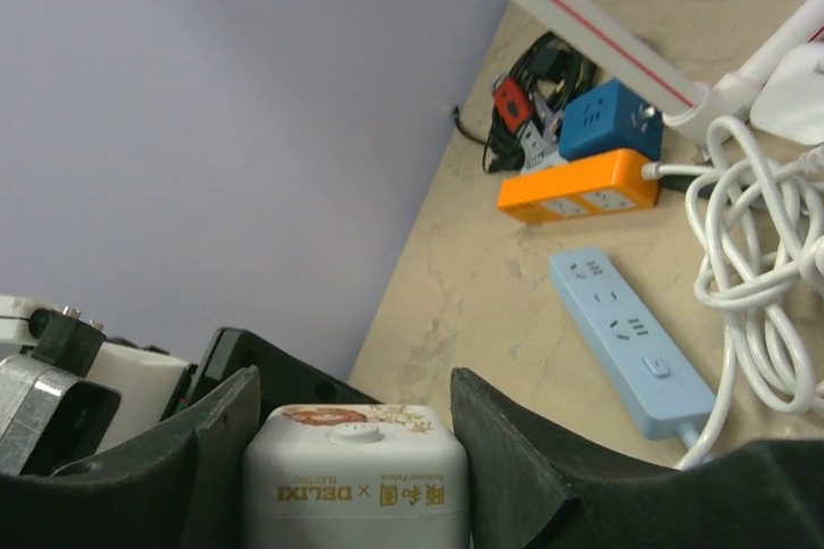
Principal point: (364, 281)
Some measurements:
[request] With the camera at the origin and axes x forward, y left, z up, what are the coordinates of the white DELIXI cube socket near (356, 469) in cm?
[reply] (10.7, 0.2, -4.1)
